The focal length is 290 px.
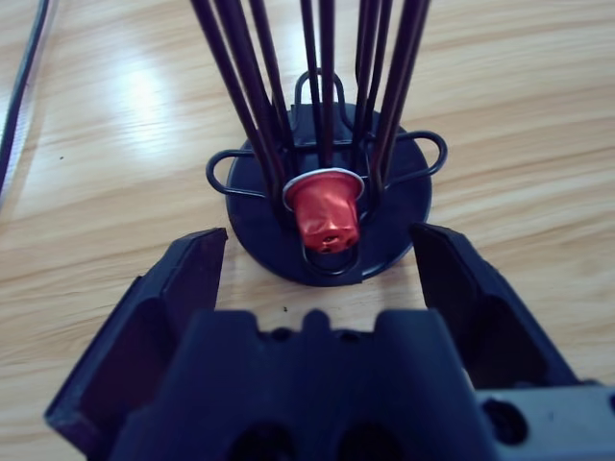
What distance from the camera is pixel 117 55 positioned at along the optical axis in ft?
0.683

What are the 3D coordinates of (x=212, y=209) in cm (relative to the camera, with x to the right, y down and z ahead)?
(-5.8, -1.9, 16.2)

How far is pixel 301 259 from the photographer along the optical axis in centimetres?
14.2

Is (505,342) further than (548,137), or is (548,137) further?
(548,137)

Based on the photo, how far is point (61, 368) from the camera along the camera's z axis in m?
0.138

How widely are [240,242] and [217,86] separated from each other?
11.6cm

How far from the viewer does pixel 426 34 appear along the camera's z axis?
19.4 centimetres

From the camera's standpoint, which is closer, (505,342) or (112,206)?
(505,342)

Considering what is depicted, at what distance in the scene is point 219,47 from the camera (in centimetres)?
6.4

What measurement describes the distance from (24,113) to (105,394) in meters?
0.251

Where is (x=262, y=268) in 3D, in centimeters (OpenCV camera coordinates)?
(-2.8, 1.3, 14.9)

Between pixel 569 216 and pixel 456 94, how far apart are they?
0.313 ft

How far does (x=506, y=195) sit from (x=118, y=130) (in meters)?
0.239

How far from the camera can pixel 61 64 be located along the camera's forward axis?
210mm

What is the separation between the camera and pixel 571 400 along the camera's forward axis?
45 millimetres

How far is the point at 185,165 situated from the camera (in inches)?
6.81

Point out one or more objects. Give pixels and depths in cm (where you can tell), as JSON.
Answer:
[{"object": "red capsule", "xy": [324, 214], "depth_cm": 11.2}, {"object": "black wire rack", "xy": [327, 125]}]
